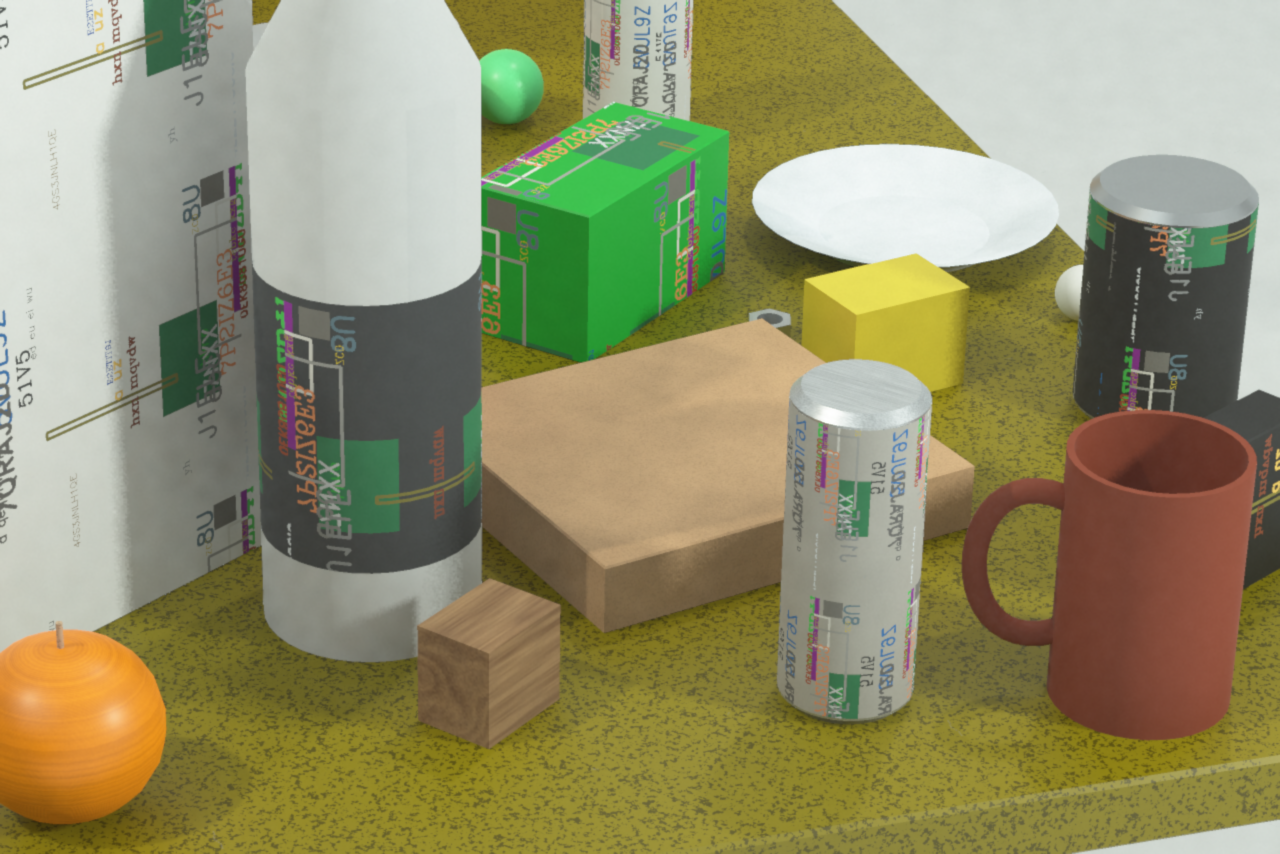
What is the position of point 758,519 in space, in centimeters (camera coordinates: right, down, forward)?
(4.8, 3.8, 143.0)

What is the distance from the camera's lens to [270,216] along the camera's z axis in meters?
1.314

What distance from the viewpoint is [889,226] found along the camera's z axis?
1.761 metres

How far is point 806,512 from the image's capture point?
1.312 metres

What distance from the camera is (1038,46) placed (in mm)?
4415

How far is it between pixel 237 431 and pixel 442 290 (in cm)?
14.9

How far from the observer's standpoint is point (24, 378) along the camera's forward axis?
1.326 m

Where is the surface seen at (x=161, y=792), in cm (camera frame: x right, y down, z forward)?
(-17.7, 13.5, 129.8)

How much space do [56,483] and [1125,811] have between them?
1.403ft

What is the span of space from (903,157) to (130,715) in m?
0.687

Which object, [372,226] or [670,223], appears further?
[670,223]

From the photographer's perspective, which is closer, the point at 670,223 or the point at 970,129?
the point at 670,223

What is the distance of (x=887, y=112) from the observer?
6.255 feet

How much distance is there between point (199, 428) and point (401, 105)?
0.649 ft

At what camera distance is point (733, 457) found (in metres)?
1.478

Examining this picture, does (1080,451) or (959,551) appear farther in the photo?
(959,551)

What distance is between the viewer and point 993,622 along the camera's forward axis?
4.455ft
